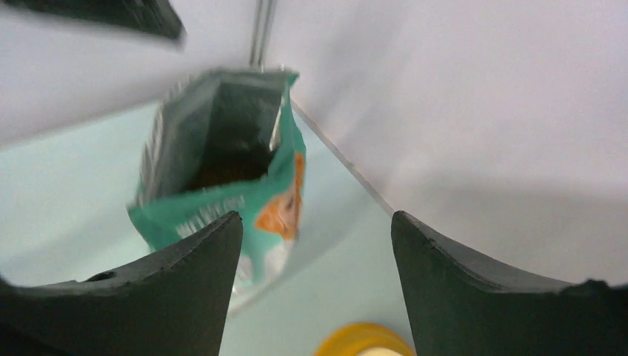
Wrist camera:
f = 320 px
- Could you work out the distance between the spot at (161, 136) and the spot at (546, 255), in m? A rough figure will do.
- Around 0.58 m.
- The spot at (286, 151) — depth, in m? A rough figure will do.
- Around 0.27 m.
- How far would I have to move to get from the spot at (11, 166) to the spot at (176, 282) in a straight line, in m? A rough figure will do.
- Around 0.65 m.
- how far is it the spot at (286, 151) to the spot at (543, 136)
I need it in m. A rough figure will do.
- Around 0.39 m.
- Which object has the greater depth, the spot at (161, 136) or the spot at (546, 255)?
- The spot at (546, 255).
- How far is the spot at (11, 166) from where the picture was taken, in m? A rough figure will do.
- Around 0.52 m.
